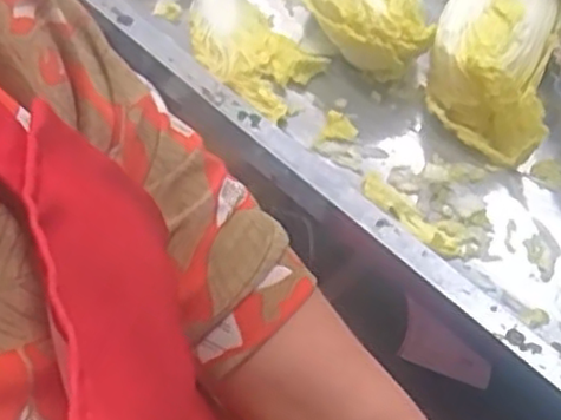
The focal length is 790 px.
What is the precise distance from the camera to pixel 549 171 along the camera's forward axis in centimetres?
57.2

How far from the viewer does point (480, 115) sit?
1.868 feet

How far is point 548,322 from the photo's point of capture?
502 mm

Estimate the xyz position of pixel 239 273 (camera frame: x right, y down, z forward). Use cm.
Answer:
(-1.8, 2.9, 34.5)

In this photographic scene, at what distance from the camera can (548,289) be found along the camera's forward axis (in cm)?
51.9

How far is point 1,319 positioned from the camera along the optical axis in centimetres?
20.7

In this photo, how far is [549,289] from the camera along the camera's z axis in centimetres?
51.9

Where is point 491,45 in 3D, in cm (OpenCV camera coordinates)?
(14.8, -11.3, 55.8)

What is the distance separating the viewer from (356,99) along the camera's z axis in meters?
0.624

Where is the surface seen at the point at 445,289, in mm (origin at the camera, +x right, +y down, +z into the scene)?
(105, 52, 496)

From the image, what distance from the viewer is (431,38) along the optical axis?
1.949ft

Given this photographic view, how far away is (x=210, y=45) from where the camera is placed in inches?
25.51

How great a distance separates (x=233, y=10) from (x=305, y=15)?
0.061 metres

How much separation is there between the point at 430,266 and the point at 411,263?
0.012 m

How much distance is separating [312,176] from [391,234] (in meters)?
0.069
